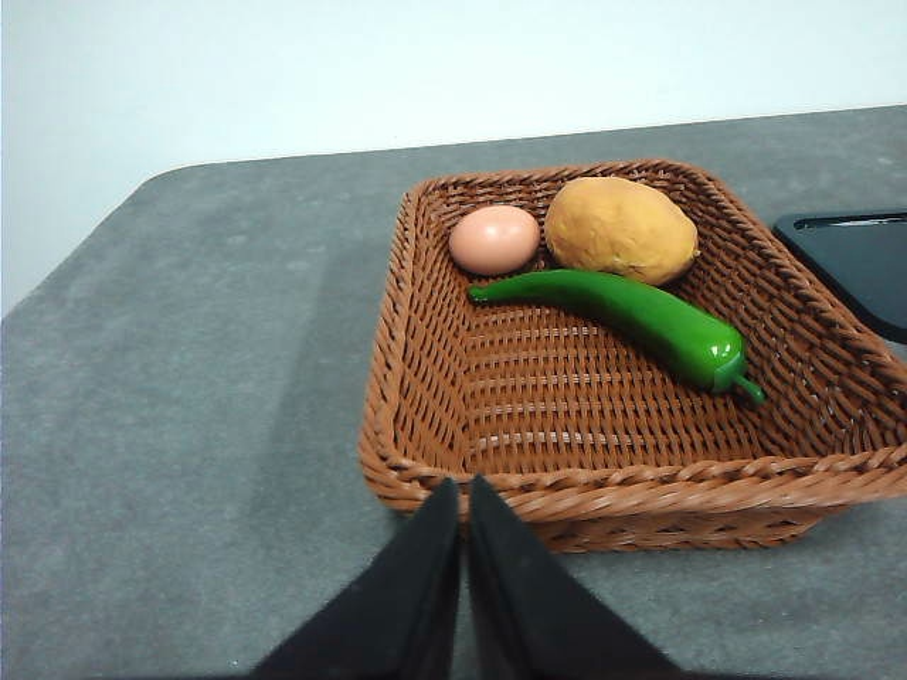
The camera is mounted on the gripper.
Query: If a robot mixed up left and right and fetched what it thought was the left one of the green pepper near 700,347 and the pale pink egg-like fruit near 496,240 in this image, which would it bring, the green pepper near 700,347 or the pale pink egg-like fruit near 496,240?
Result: the green pepper
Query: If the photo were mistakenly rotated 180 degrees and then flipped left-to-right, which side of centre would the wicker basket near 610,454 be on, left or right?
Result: right
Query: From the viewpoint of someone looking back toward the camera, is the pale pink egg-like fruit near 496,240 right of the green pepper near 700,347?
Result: yes
